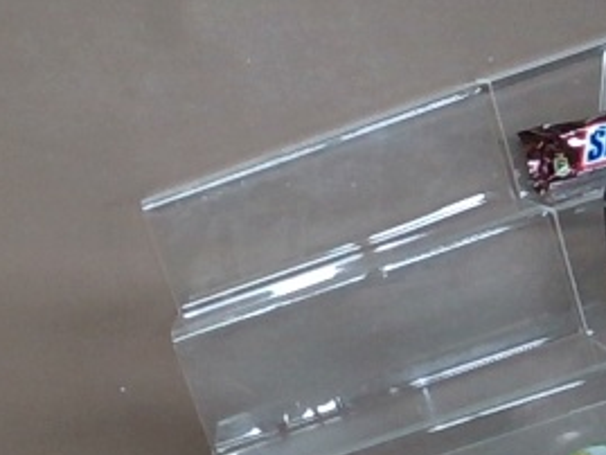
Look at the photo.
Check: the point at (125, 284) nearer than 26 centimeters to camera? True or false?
False.
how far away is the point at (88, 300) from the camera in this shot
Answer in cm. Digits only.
59.5
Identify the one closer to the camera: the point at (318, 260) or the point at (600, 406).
point at (600, 406)
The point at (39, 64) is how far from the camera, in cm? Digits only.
58.1
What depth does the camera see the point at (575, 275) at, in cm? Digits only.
60.1
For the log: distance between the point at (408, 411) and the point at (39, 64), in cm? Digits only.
33.3
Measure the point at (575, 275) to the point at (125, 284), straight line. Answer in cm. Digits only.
29.8
